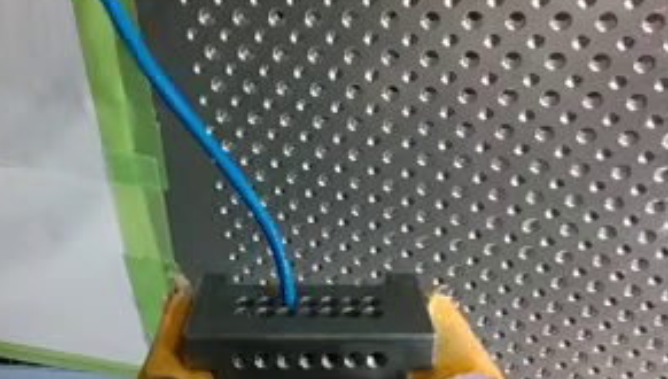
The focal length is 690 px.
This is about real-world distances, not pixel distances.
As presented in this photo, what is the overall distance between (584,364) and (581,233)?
0.106 meters

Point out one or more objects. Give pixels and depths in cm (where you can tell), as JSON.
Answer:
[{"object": "black connector", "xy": [308, 320], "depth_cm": 11.3}, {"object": "blue cable", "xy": [187, 115]}, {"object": "green tape", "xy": [129, 159], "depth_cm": 44.7}]

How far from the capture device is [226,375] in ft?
0.369

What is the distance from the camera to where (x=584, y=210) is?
1.278 feet

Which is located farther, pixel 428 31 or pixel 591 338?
pixel 591 338

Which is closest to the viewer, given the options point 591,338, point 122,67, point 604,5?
point 604,5

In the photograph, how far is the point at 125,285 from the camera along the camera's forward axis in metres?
0.524

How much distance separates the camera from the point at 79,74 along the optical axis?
421 millimetres

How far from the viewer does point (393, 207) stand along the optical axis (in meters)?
0.419

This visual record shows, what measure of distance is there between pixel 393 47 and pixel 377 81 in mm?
21

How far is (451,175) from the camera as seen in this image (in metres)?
0.397

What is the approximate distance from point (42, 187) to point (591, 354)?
1.280 ft

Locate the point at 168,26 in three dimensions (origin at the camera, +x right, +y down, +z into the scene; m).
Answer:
(-0.092, -0.090, 0.385)

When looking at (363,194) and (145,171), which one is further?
(145,171)

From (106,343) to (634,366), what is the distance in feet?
1.331

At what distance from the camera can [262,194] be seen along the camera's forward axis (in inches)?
17.16

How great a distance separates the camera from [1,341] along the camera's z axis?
2.018ft

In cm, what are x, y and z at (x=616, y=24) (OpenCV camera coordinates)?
(13.0, -7.6, 33.2)
